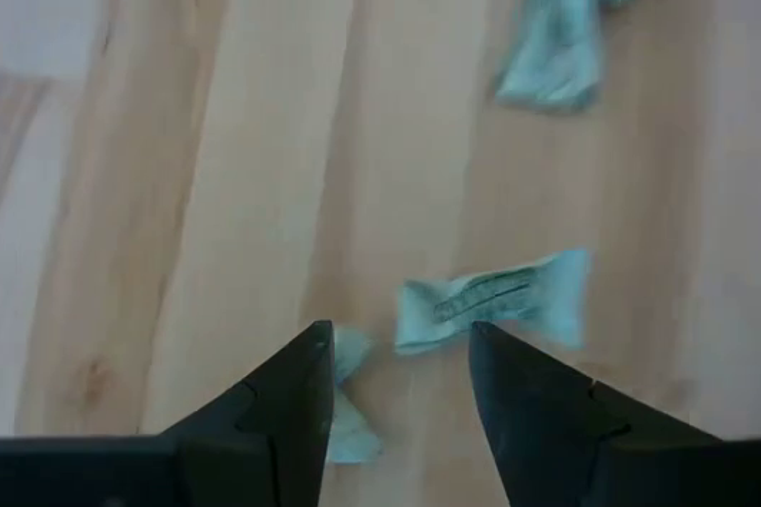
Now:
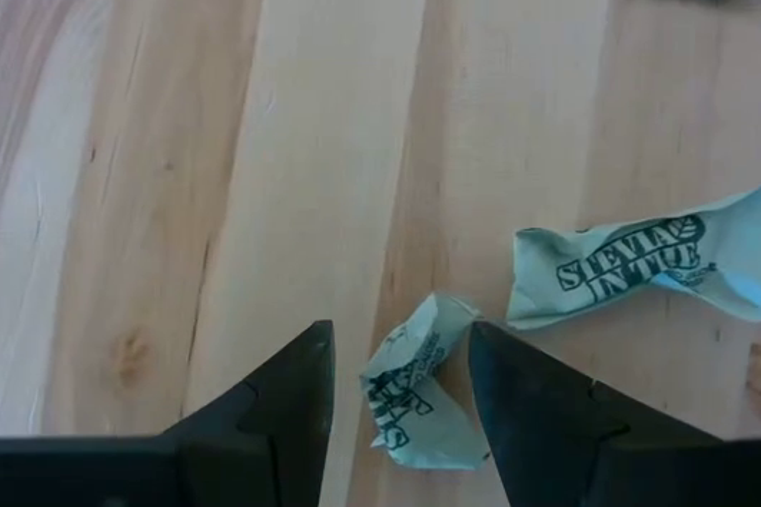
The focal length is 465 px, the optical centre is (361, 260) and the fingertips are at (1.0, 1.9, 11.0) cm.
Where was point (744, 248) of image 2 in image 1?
[560, 294]
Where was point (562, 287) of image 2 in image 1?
[436, 321]
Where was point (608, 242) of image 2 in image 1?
[468, 288]
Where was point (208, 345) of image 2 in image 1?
[160, 372]
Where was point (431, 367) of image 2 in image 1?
[337, 382]
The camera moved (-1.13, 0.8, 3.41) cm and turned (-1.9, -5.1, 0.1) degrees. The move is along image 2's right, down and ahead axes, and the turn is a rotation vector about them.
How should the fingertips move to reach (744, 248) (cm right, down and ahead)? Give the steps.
Same point in image 1: (560, 294)
Lens distortion: small
Corrected for the turn = (560, 294) rotated by (1.9, 5.1, -0.1) degrees = (611, 279)
Shift in x = 611 − 744 = -133 px
Pixels from centre = 611 − 361 = 250 px
Depth = (focal length × move right − pixels from centre × move ahead) / shift = (465 × (-1.13) − 250 × 3.41) / (-133) = (-525.45 − 852.5) / (-133) = -1377.95 / (-133) = 10.4 cm
Right of the camera = (x − centre x) × depth / focal length = (744 − 361) × 10.4 / 465 = 8.6 cm
Down from the camera = (y − centre y) × depth / focal length = (248 − 260) × 10.4 / 465 = -0.3 cm
Offset = (right, down, depth) − fingertips = (8.6, -0.3, 10.4) − (1.0, 1.9, 11.0) = (7.6, -2.2, -0.6) cm
Is that point where the fingertips would close? no
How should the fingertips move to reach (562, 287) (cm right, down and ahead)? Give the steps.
Same point in image 1: (436, 321)
Lens distortion: small
Corrected for the turn = (436, 321) rotated by (1.9, 5.1, -0.1) degrees = (479, 306)
Shift in x = 479 − 562 = -83 px
Pixels from centre = 479 − 361 = 118 px
Depth = (focal length × move right − pixels from centre × move ahead) / shift = (465 × (-1.13) − 118 × 3.41) / (-83) = (-525.45 − 402.38) / (-83) = -927.83 / (-83) = 11.2 cm
Right of the camera = (x − centre x) × depth / focal length = (562 − 361) × 11.2 / 465 = 4.8 cm
Down from the camera = (y − centre y) × depth / focal length = (287 − 260) × 11.2 / 465 = 0.7 cm
Offset = (right, down, depth) − fingertips = (4.8, 0.7, 11.2) − (1.0, 1.9, 11.0) = (3.8, -1.2, 0.2) cm
Is that point where the fingertips would close? maybe
